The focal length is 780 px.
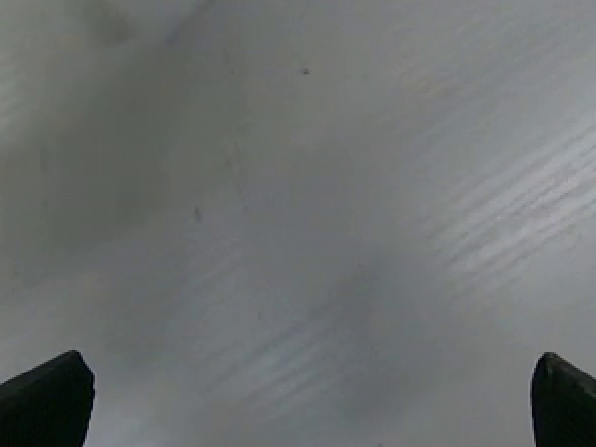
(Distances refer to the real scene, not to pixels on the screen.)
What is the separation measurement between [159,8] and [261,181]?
2.11 inches

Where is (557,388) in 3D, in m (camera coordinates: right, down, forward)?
(0.043, 0.028, 0.127)

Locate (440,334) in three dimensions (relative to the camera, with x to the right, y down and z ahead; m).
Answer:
(0.046, 0.036, 0.251)

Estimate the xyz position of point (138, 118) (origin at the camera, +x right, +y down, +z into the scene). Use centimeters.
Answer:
(-4.3, -2.8, 21.4)

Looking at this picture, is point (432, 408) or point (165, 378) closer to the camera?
point (165, 378)

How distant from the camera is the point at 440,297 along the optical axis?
0.25 metres

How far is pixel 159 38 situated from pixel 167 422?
109mm

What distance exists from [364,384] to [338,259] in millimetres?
43

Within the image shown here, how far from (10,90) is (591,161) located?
0.18m

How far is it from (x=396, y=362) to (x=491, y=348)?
0.04m

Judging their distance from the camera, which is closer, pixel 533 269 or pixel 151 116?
pixel 151 116

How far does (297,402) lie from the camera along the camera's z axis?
0.24 meters

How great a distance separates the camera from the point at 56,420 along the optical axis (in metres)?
0.13

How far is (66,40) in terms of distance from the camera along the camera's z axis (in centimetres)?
20.6

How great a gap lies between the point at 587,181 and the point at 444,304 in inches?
2.53

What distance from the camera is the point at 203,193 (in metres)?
0.22

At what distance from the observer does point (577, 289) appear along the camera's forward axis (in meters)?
0.26

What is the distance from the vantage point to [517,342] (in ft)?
0.85

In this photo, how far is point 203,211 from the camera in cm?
22.3

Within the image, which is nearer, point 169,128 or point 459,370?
point 169,128

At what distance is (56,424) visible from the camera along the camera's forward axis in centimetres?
13.0
